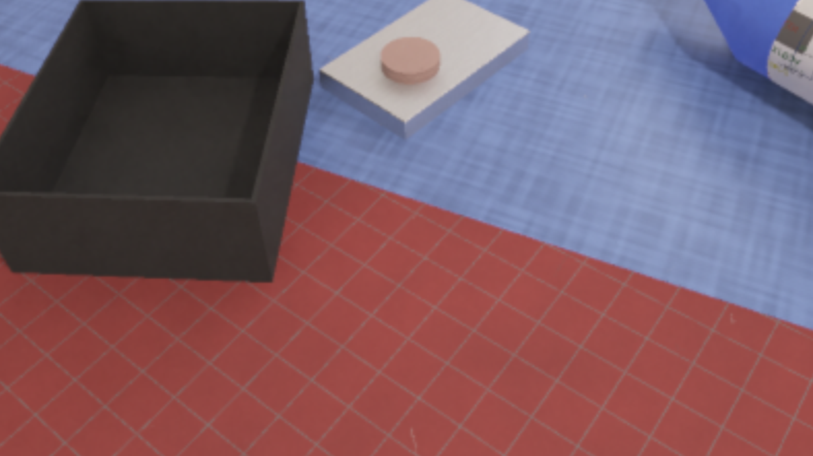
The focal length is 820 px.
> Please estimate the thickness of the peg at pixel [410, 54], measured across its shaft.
about 3 cm
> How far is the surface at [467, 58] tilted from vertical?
about 89 deg
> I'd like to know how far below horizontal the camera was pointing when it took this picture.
about 49 deg
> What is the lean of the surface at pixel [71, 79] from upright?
about 0 deg
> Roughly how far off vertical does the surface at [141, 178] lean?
about 90 deg
